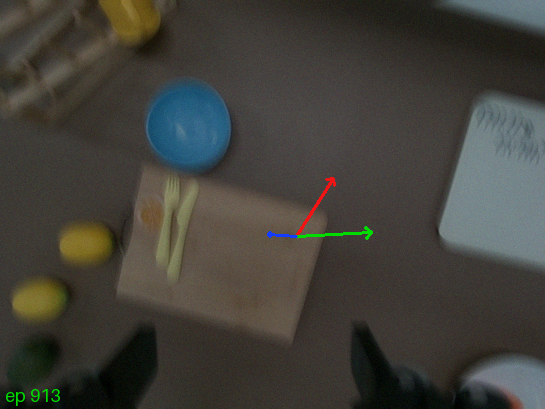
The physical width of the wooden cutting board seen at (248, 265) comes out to 0.325 meters.
